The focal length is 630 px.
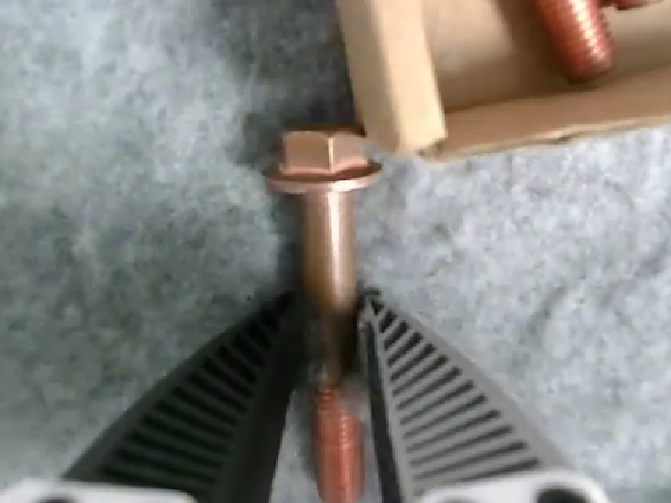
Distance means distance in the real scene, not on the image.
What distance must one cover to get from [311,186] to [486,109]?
3.6 centimetres

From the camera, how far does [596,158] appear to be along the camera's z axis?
127 millimetres

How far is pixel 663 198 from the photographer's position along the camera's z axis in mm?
129

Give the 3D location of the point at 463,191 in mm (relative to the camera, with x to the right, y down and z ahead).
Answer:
(26, -12, 127)

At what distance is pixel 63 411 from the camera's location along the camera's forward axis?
13.3 cm

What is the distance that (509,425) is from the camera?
0.295ft

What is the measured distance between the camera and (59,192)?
0.12 meters

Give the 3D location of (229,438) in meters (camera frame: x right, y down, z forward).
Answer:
(-0.016, 0.028, 0.095)

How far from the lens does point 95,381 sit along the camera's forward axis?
131 mm

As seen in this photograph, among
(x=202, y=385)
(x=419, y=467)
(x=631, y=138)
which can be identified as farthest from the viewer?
(x=631, y=138)

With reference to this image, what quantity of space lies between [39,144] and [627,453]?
0.455 ft

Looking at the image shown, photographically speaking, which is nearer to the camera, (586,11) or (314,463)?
(586,11)

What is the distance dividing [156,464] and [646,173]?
106 millimetres

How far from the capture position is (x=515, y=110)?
11.1cm

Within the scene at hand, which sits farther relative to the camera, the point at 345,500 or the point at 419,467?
the point at 345,500

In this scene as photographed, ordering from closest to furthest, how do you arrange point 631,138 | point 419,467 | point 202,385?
point 419,467 < point 202,385 < point 631,138

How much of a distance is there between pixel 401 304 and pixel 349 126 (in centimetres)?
3.9

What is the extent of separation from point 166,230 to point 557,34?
0.274 feet

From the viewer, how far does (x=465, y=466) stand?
0.274 ft

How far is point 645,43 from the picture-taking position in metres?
0.12

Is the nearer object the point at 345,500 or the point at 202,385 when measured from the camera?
the point at 202,385

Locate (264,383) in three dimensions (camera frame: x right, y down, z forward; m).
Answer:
(-0.012, 0.022, 0.105)

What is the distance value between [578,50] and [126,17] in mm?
84
